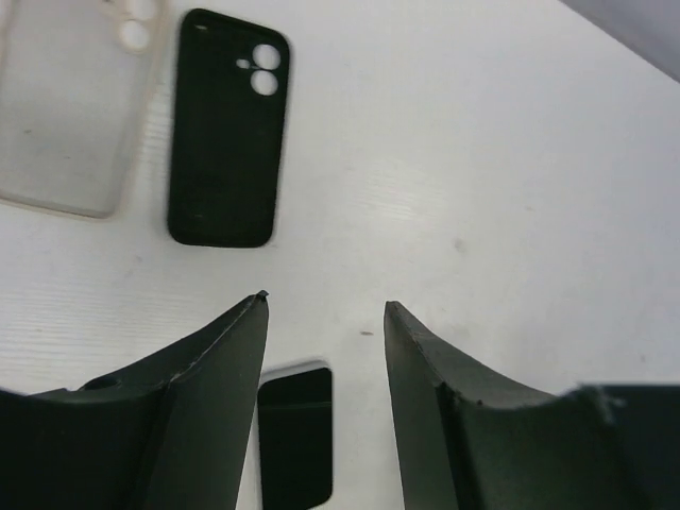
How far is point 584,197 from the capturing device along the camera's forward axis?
493mm

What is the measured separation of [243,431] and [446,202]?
32.2cm

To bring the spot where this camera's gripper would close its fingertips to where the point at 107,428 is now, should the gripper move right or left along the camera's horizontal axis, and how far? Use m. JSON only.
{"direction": "left", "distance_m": 0.023}

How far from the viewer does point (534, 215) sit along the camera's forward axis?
45.7 centimetres

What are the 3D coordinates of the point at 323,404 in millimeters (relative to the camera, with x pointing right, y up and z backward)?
(-13, -127, -367)

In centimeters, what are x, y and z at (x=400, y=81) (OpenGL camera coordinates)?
(5.2, 14.8, -34.5)

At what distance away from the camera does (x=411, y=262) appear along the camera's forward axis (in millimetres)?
390

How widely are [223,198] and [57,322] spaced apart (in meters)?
0.133

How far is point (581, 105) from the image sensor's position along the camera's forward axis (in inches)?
18.03

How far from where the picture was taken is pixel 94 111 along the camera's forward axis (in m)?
0.250

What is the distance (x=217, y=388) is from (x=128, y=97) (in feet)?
0.762

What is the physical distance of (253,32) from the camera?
28.2cm

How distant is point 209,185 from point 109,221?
6.8 centimetres

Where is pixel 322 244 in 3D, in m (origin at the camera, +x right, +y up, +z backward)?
(-0.012, 0.012, -0.343)

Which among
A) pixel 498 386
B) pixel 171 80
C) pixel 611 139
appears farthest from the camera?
pixel 611 139

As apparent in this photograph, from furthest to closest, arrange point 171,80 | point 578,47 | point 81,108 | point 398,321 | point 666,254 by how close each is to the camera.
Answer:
point 666,254 → point 578,47 → point 171,80 → point 81,108 → point 398,321

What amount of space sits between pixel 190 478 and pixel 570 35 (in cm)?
52.0

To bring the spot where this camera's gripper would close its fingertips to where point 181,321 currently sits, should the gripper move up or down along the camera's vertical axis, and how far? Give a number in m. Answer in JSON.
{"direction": "down", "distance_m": 0.027}

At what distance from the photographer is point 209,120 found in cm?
28.1

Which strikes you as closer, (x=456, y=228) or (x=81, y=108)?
(x=81, y=108)

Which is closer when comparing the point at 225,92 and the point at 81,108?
the point at 81,108

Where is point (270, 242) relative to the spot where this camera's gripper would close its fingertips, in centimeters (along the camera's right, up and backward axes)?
(-4.7, 3.0, -17.2)

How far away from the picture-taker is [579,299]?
1.743 feet

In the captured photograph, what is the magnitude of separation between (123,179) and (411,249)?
242 mm

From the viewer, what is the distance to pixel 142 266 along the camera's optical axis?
11.09 inches

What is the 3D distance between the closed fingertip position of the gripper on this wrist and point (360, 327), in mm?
234

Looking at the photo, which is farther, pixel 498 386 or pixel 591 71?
pixel 591 71
